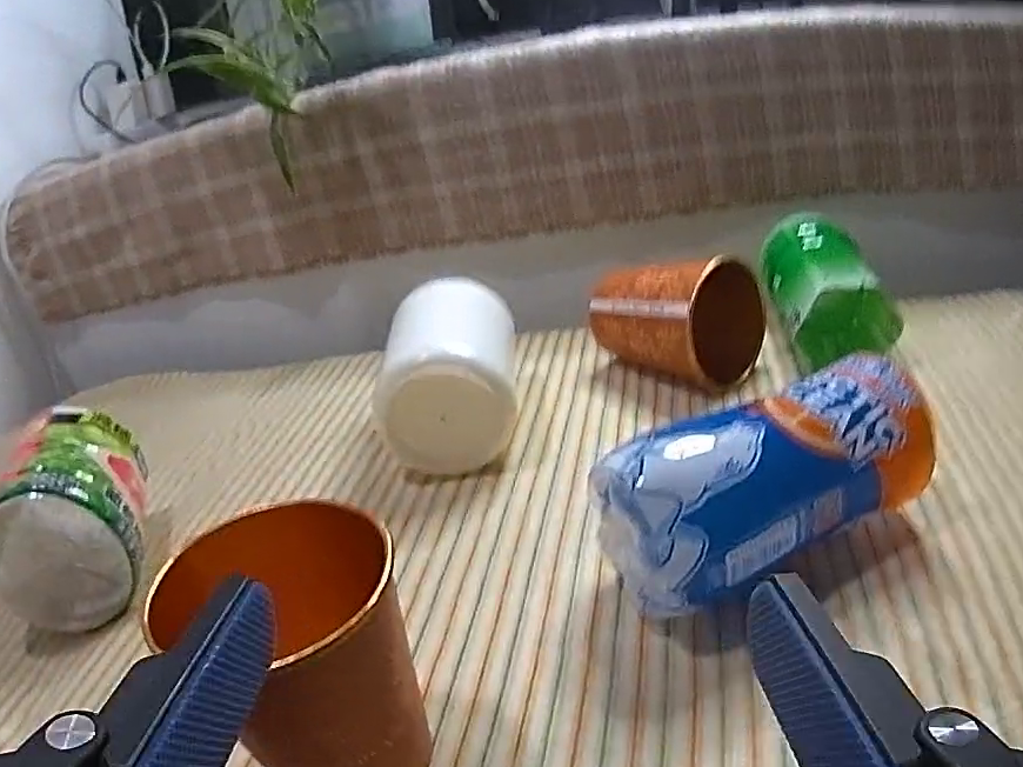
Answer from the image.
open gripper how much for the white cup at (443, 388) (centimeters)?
Just about 6.3cm.
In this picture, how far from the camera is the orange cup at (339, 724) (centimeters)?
Depth: 16.7cm.
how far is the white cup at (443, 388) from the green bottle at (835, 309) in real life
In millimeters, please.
204mm
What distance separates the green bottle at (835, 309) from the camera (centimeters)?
It's 34.8cm away.
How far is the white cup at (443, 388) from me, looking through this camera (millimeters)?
Maybe 334mm.
